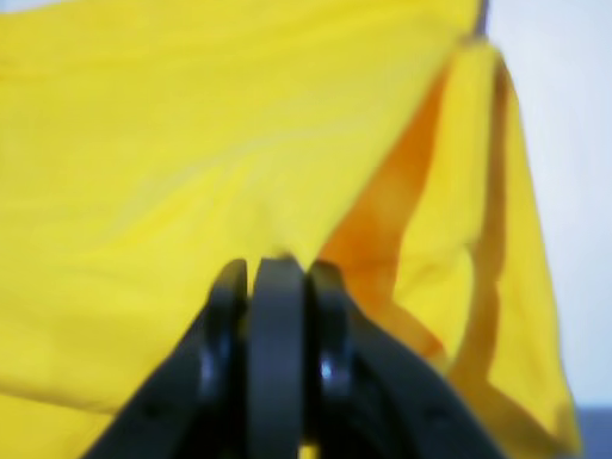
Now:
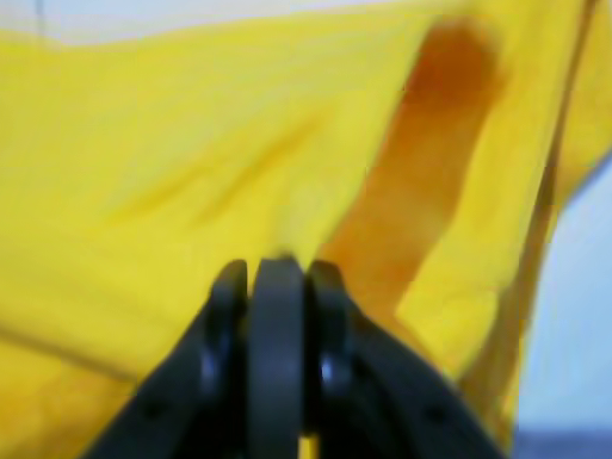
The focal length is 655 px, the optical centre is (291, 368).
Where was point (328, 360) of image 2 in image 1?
on the gripper
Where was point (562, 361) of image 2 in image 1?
out of view
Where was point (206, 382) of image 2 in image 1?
on the gripper
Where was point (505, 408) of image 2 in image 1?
out of view
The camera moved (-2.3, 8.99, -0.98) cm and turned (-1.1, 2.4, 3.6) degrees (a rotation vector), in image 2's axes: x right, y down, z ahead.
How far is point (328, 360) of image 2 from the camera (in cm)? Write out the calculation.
In image 1: it moves with the camera, so can't triangulate
Depth by eye: about 9.1 cm
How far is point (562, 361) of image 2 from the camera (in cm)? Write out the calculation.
In image 1: out of view, so can't triangulate
Depth by eye: about 19.7 cm
